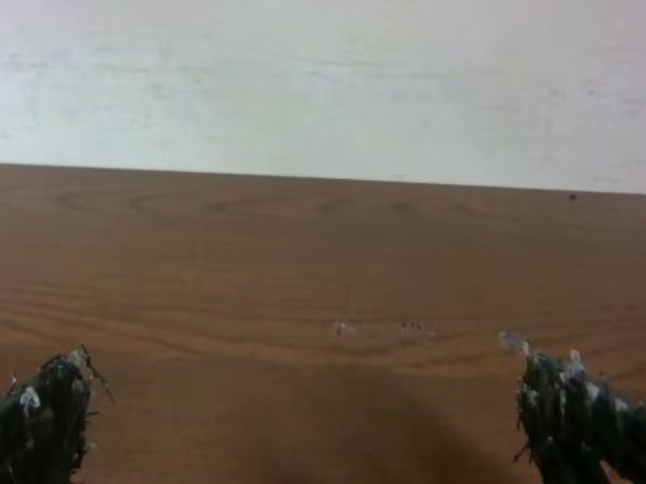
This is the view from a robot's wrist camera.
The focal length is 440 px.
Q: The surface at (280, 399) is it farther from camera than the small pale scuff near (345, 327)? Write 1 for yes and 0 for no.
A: 0
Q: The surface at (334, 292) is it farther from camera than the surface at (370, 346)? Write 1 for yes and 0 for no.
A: 1
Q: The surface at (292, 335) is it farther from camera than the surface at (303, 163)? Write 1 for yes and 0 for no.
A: 0
